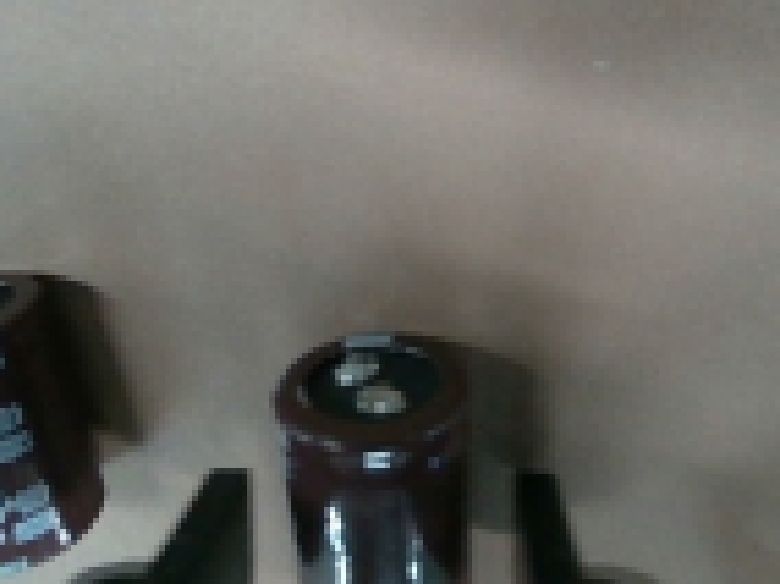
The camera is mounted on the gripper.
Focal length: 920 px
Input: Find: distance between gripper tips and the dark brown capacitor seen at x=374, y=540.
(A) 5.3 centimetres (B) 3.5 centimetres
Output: B
